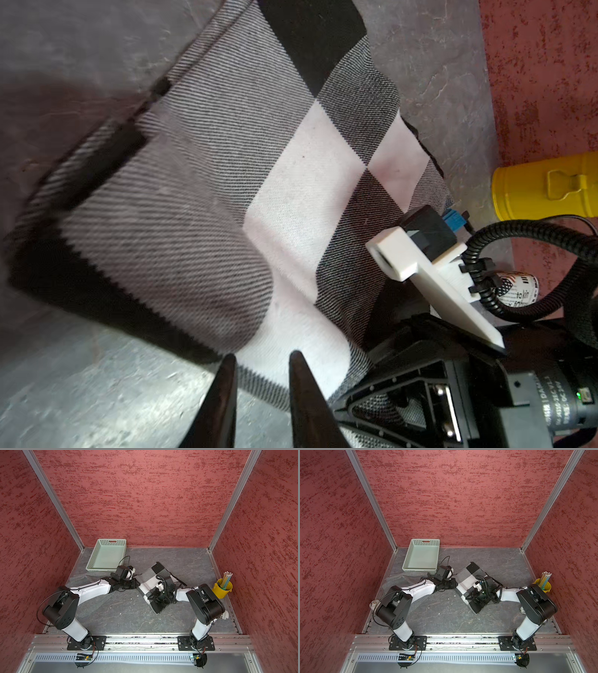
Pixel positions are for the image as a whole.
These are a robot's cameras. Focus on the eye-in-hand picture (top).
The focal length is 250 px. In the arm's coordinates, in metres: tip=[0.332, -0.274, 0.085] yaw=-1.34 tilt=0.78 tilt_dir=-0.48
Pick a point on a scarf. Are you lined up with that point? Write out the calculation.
Scarf: at (218, 174)
Where the gripper would land if it went straight down: (201, 320)
Offset right in the picture: about 0.008 m
Offset up in the picture: about 0.085 m
Picture right, in the arm's axes = (cos(yaw), sin(yaw)) = (cos(-1.34), sin(-1.34)) = (0.229, -0.973)
Picture up, in the arm's axes = (-sin(yaw), cos(yaw)) = (0.973, 0.229)
Move = offset right * picture right + offset up * picture up = 0.008 * (0.229, -0.973) + 0.085 * (0.973, 0.229) = (0.085, 0.012) m
Target = tip + move = (0.332, -0.274) + (0.085, 0.012) = (0.417, -0.262) m
Length of the move = sqrt(0.085^2 + 0.012^2) = 0.086 m
Lined up (within 0.02 m)? 0.086 >= 0.02, so no
